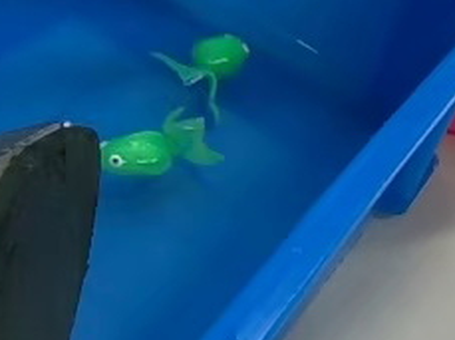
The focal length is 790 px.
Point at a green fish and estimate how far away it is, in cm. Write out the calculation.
Location: (221, 56)
Opposite edges: (185, 86), (235, 38)
Apparent size = √((235 − 185)² + (86 − 38)²) = 69 px
Actual size ≈ 2.7 cm
Distance = focal length × actual size / apparent size = 790 × 2.7 / 69 = 30.9 cm
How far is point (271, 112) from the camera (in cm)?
28.5
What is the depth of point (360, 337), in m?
0.249
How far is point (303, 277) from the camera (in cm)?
16.2
